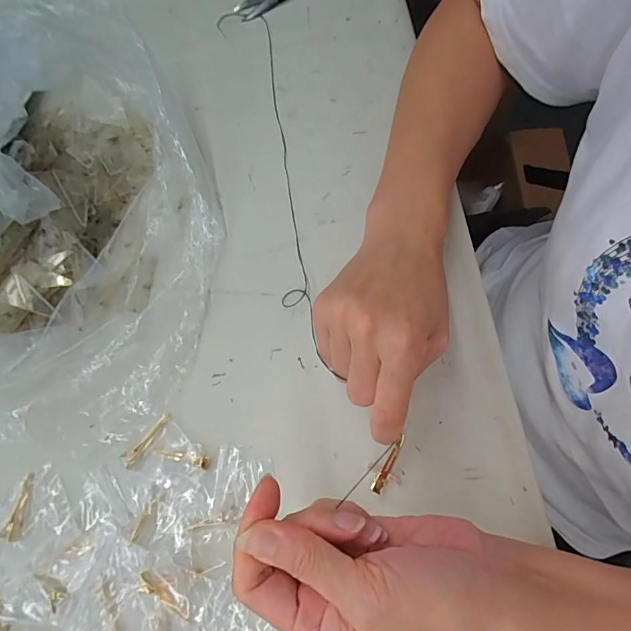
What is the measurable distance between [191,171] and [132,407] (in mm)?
186

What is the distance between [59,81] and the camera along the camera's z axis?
395 millimetres

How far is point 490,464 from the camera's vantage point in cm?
28.2

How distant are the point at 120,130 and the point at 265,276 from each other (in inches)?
7.44

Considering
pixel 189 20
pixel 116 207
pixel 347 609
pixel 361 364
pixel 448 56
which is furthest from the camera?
pixel 189 20

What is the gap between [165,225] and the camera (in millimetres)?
366

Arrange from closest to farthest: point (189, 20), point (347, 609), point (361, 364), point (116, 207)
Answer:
1. point (347, 609)
2. point (361, 364)
3. point (116, 207)
4. point (189, 20)

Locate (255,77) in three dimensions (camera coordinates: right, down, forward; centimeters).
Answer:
(-5.4, -22.3, 41.8)

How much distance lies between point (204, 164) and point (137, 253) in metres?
0.092

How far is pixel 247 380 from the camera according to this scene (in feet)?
1.069

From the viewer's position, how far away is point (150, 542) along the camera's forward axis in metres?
0.290

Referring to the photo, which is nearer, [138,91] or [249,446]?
[249,446]

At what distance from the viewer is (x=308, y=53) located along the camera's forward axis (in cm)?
40.5

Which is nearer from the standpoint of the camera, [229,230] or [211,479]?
[211,479]

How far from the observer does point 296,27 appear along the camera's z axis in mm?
417

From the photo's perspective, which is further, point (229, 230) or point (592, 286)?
point (229, 230)

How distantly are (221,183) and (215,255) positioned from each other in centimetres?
6.7

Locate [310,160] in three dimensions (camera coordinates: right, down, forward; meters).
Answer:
(-0.002, -0.132, 0.374)

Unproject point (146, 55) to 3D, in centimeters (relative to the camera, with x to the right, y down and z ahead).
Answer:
(-12.2, -18.9, 33.5)

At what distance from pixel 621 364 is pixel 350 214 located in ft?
0.737

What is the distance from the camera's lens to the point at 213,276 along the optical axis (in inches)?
13.85

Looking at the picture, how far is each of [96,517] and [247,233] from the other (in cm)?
23.1

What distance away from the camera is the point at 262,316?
0.339 metres
